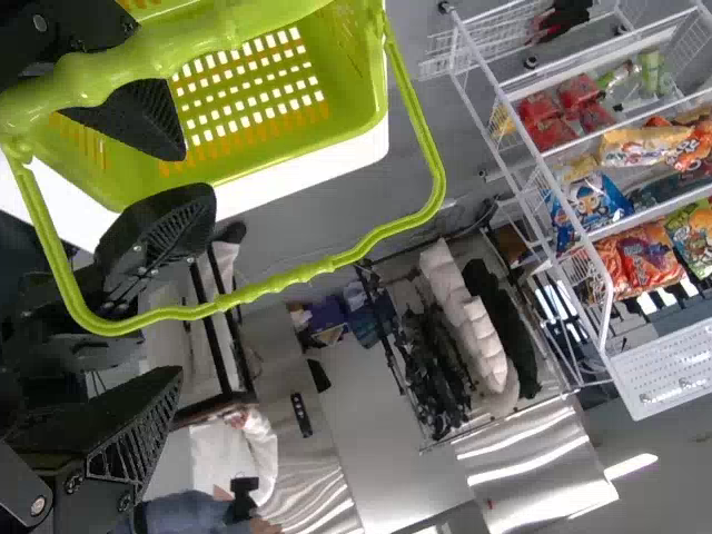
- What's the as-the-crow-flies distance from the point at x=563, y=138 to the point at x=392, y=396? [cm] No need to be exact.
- 383 cm
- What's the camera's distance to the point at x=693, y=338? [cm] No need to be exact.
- 134 cm
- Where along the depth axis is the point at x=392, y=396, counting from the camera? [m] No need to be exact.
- 4.76 m
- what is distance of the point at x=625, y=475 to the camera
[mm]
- 4407 mm
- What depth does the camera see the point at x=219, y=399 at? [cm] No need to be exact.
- 163 cm
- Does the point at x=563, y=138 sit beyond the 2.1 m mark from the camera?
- no
